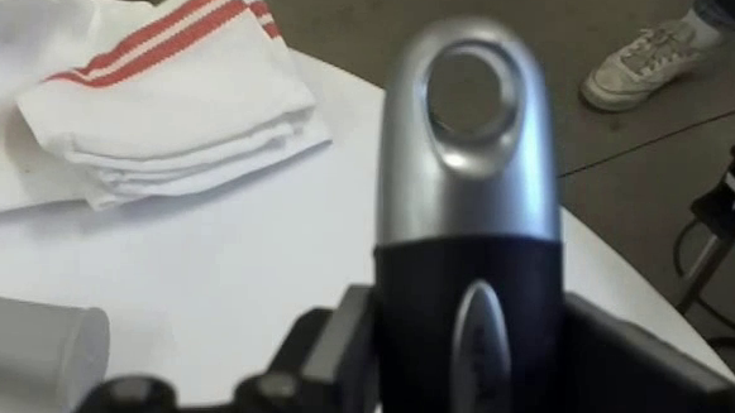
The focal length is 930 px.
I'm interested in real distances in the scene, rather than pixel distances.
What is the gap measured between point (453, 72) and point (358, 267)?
0.317m

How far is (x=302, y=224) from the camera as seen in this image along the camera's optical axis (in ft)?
1.592

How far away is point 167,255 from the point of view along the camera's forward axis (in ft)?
1.526

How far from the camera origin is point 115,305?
1.458ft

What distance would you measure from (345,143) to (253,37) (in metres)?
0.078

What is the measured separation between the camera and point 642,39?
1733 mm

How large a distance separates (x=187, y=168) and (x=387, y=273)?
0.325 meters

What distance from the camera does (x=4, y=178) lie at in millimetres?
466

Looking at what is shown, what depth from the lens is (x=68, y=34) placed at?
516mm

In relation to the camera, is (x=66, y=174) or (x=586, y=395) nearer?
(x=586, y=395)

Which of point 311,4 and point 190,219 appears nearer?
point 190,219

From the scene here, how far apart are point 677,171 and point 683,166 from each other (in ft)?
0.062

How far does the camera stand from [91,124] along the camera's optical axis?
475 millimetres

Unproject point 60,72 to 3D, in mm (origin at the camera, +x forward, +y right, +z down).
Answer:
(506, -171, -75)

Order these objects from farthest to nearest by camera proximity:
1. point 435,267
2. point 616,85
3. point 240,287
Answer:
point 616,85, point 240,287, point 435,267

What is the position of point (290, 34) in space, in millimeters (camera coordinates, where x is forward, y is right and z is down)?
(1791, -151, -331)

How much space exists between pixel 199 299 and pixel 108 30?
0.642 feet

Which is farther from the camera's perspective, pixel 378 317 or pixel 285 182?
pixel 285 182

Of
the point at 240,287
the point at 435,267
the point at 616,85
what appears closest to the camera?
the point at 435,267

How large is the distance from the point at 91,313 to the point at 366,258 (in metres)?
0.143

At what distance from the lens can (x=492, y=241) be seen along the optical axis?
0.151 meters

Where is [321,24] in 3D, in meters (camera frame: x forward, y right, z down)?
(1.816, -0.091, -0.354)

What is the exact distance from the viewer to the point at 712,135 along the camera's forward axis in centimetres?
170.3
